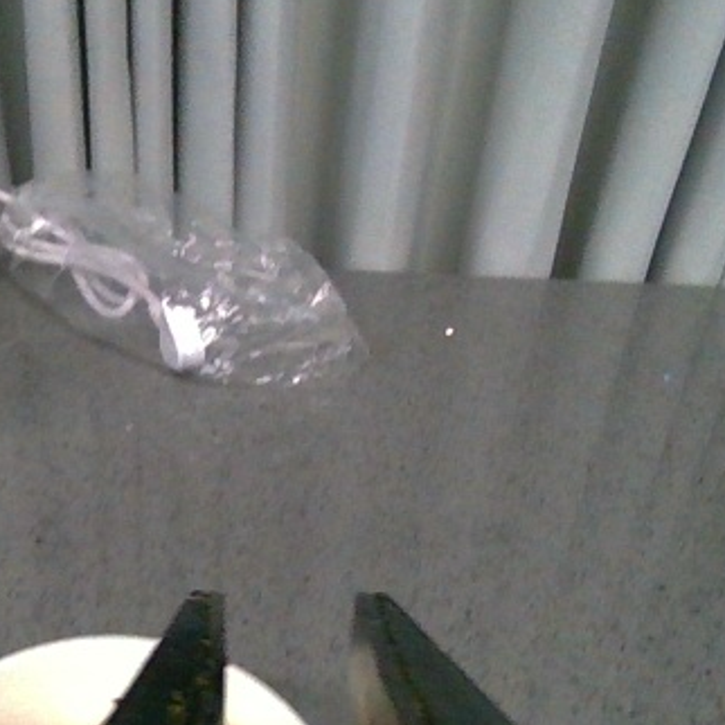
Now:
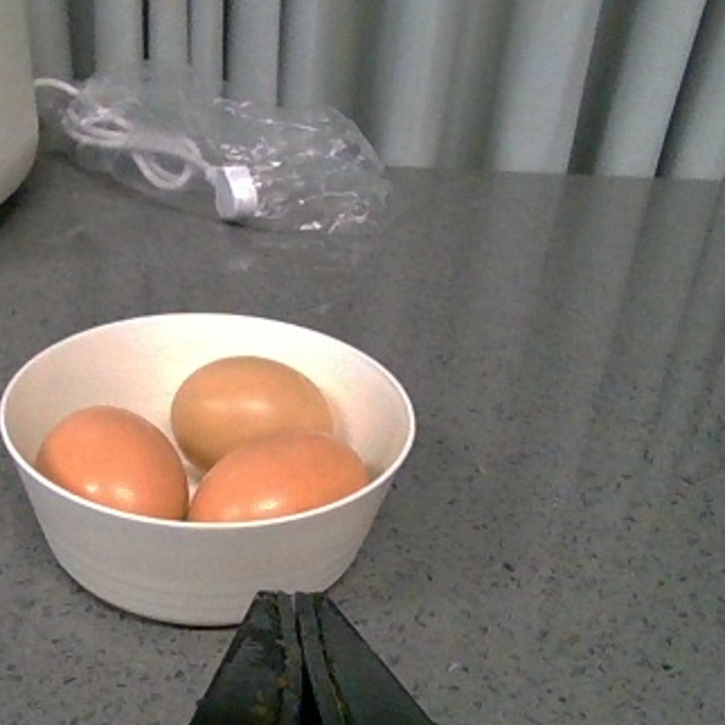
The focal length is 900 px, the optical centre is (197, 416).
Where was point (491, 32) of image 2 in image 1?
[469, 128]
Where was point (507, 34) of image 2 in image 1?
[486, 131]
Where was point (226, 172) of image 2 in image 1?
[170, 317]
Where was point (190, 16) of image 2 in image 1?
[135, 116]
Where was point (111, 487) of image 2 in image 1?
out of view
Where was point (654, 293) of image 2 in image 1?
[645, 479]
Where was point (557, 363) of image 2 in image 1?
[535, 606]
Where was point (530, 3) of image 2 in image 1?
[510, 100]
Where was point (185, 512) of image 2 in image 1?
out of view
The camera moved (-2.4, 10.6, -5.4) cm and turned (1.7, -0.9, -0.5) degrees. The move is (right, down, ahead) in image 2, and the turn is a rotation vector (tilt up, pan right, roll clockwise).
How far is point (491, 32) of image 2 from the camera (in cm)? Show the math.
Same point in image 1: (469, 128)
Lens distortion: small
Corrected for the turn = (469, 128) rotated by (-1.7, 0.9, 0.5) degrees = (484, 158)
Disparity in y = 158 - 32 = 126 px
Pixels from centre = 158 - 416 = -258 px
Depth = (focal length · move down - pixels from centre · move ahead) / disparity = (900 · 10.6 - (-258) · (-5.4)) / 126 = (9540 - 1393.2) / 126 = 8146.8 / 126 = 64.7 cm
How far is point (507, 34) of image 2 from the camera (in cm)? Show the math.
Same point in image 1: (486, 131)
Lens distortion: small
Corrected for the turn = (486, 131) rotated by (-1.7, 0.9, 0.5) degrees = (501, 161)
Disparity in y = 161 - 34 = 127 px
Pixels from centre = 161 - 416 = -255 px
Depth = (focal length · move down - pixels from centre · move ahead) / disparity = (900 · 10.6 - (-255) · (-5.4)) / 127 = (9540 - 1377) / 127 = 8163 / 127 = 64.3 cm
